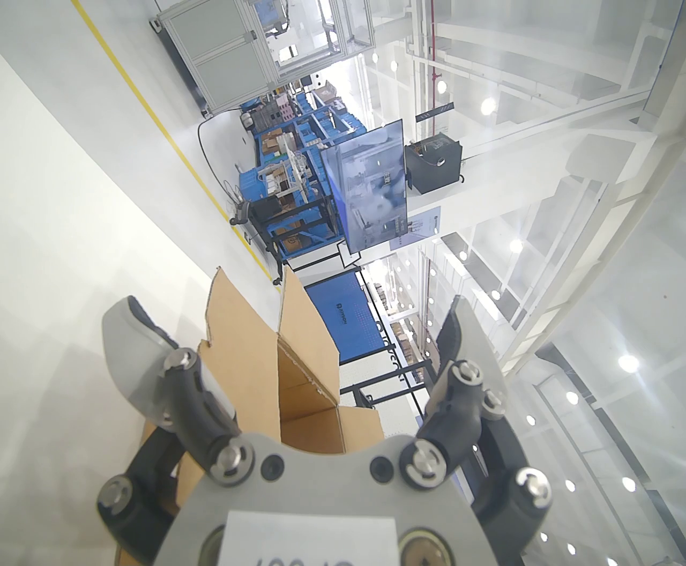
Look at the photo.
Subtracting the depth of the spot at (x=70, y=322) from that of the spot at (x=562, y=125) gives 3.1 m.
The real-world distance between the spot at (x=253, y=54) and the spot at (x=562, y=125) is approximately 4.1 m.
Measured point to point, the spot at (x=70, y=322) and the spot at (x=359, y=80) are 6.7 m apart.
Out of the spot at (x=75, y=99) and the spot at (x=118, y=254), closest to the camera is the spot at (x=118, y=254).
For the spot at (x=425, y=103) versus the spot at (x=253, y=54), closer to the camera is the spot at (x=253, y=54).
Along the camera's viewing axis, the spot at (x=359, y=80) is 5.2 m out.
